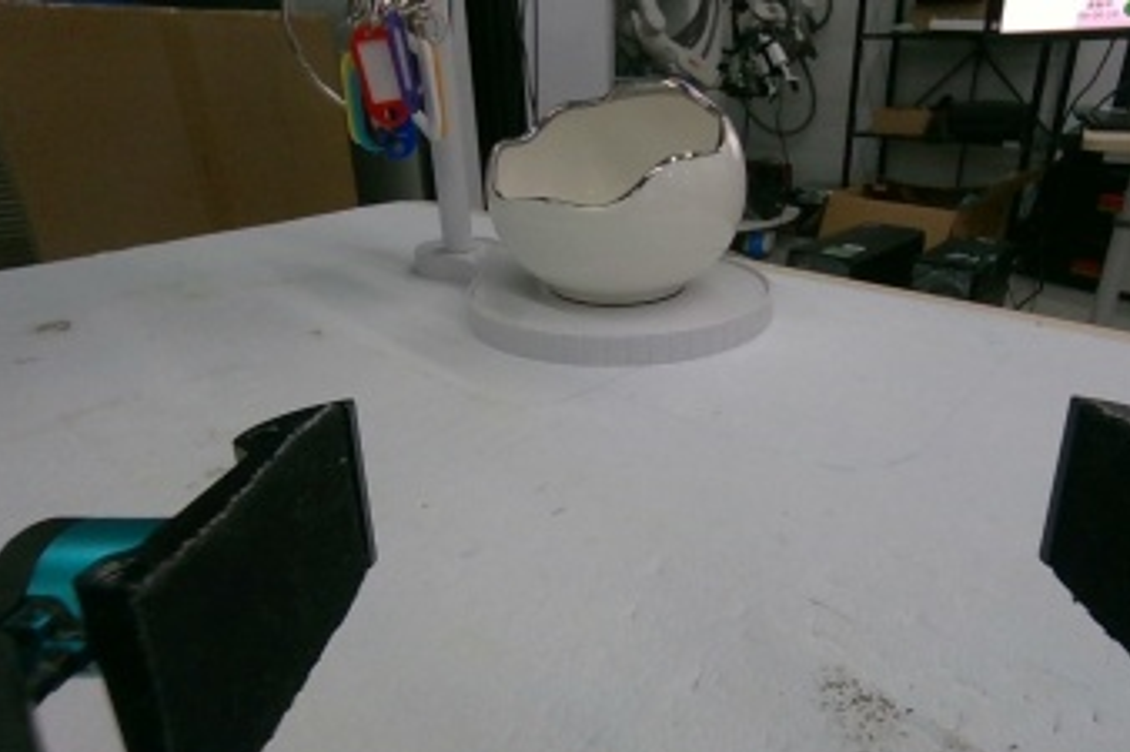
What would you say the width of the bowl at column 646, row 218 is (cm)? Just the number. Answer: 12.1
